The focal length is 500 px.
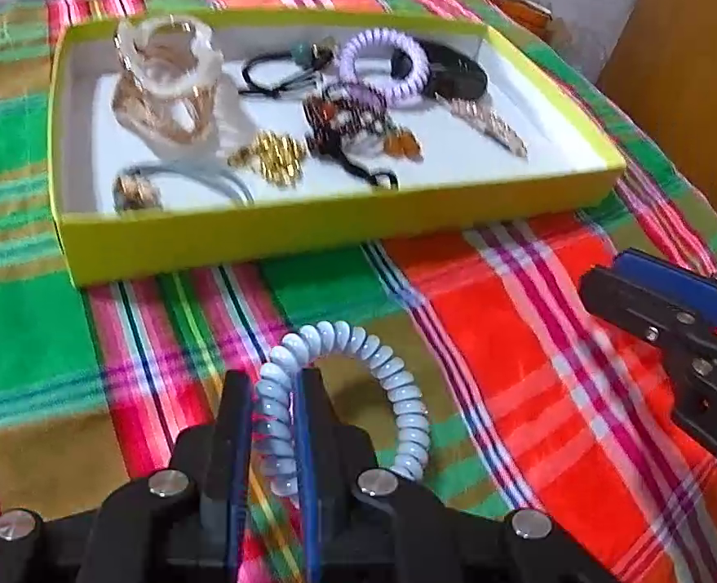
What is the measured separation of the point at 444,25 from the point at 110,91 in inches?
8.60

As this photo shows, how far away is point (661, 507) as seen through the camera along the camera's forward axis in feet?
0.555

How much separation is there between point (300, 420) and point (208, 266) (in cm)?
9.4

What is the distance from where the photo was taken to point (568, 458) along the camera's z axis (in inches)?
6.83

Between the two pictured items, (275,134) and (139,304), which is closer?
(139,304)

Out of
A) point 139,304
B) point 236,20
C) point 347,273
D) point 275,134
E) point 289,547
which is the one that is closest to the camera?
point 289,547

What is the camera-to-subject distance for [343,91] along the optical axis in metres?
0.261

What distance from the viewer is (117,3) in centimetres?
26.9

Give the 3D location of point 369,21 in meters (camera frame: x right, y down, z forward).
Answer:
(0.012, -0.165, 0.278)

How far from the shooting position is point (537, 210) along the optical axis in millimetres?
239

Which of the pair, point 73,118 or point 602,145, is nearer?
point 73,118

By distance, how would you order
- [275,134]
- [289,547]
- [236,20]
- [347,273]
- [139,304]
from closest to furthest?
[289,547], [139,304], [347,273], [275,134], [236,20]

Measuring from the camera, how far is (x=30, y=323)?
0.143 m

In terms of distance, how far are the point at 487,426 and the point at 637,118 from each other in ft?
4.184

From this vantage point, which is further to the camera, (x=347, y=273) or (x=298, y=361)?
(x=347, y=273)

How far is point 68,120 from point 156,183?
56 millimetres

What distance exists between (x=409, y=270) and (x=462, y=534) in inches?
5.44

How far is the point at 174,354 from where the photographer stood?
154 mm

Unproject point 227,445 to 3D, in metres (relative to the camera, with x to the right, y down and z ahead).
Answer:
(-0.024, 0.029, 0.088)

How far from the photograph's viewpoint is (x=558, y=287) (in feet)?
0.733

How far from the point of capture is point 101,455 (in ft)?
0.420

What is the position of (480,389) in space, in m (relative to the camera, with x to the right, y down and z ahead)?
(0.046, 0.036, 0.180)

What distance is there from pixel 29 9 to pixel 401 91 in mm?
256
